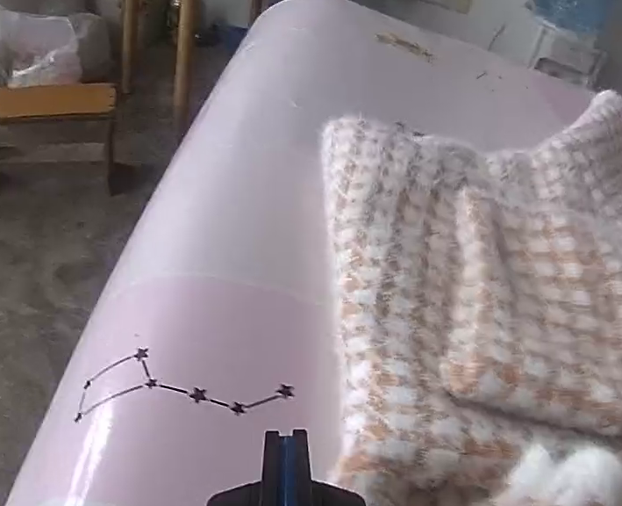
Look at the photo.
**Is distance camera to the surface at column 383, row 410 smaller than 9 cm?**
no

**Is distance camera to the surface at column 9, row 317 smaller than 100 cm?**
yes

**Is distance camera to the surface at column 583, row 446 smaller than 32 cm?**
yes

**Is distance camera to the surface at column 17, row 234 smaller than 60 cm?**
no

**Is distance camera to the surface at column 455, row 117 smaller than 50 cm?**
yes

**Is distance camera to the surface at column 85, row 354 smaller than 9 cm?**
no

